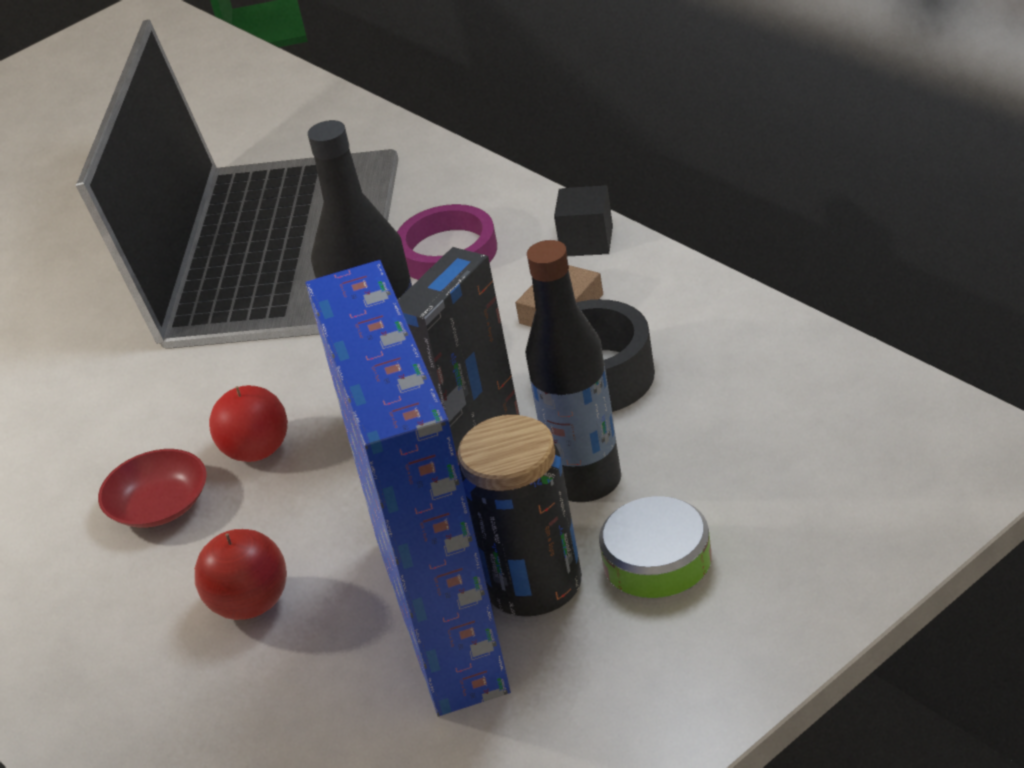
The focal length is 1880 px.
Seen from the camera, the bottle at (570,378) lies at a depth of 1.5 meters.
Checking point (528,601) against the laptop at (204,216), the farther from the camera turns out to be the laptop at (204,216).
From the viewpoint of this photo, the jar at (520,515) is 1.4 meters away.
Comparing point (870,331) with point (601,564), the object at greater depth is point (870,331).
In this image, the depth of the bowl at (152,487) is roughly 1.6 meters.
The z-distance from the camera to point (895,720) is 2.3 meters.
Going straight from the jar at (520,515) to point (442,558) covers 0.1 meters.
